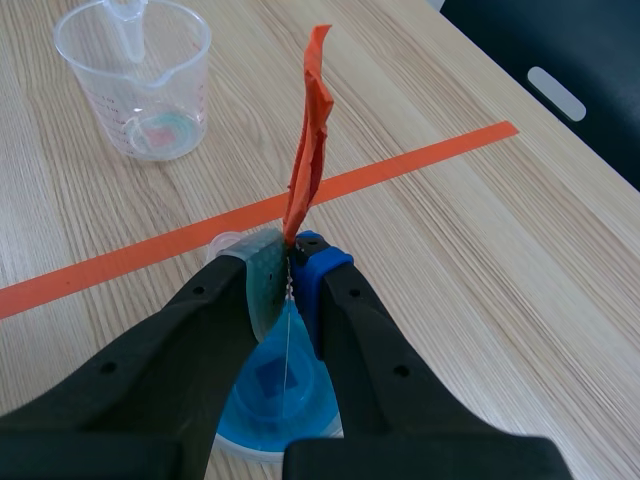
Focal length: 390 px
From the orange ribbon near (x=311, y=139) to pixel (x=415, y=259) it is 211 mm.
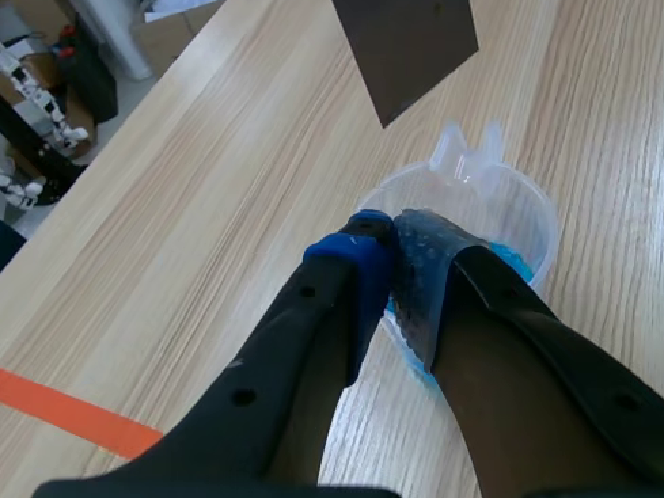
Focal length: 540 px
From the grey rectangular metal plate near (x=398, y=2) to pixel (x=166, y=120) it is 453 mm.
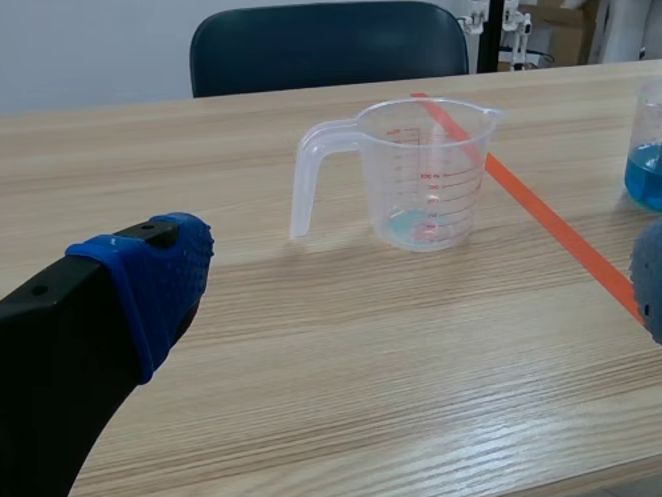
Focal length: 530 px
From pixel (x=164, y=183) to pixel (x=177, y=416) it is 267 mm.
